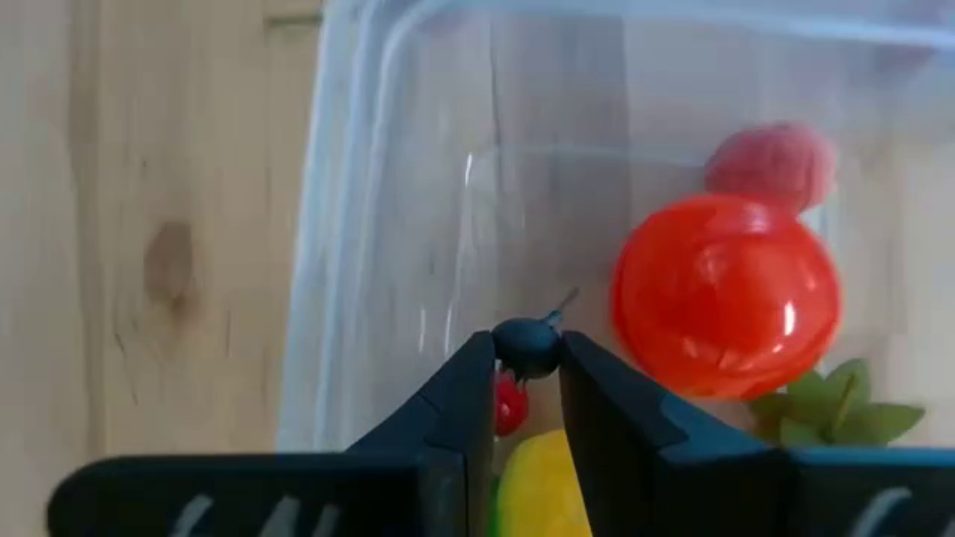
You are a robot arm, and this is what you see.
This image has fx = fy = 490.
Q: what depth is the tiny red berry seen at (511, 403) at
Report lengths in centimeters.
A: Depth: 14.4 centimeters.
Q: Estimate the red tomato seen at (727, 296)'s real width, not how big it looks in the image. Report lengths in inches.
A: 2.1 inches
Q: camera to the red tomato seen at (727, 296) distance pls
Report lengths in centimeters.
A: Roughly 10.9 centimeters.
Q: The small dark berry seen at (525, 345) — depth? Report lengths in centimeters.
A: I'd say 10.2 centimeters.
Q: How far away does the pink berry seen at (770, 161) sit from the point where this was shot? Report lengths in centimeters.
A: Looks like 12.8 centimeters.
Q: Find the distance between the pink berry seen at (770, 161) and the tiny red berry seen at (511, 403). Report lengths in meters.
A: It's about 0.098 meters.
